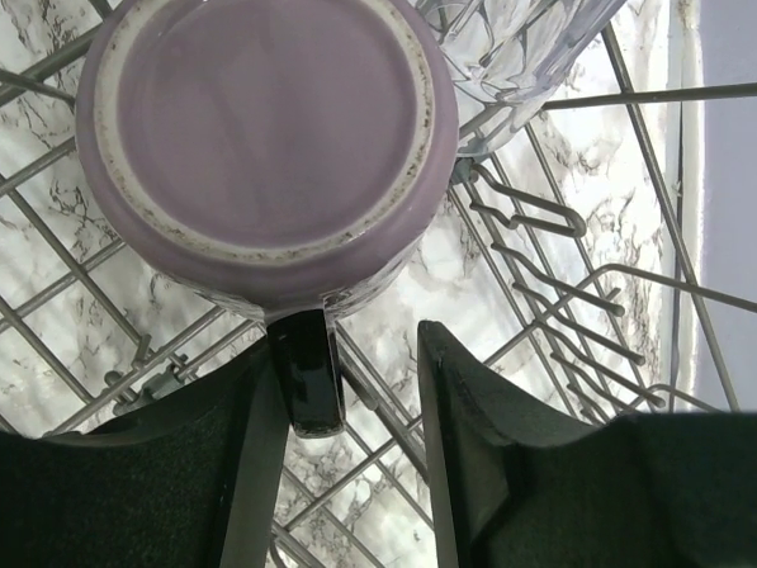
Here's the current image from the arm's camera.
Robot, is the mauve mug at (268, 118) under 1 inch from your finger tips?
Options: Yes | No
No
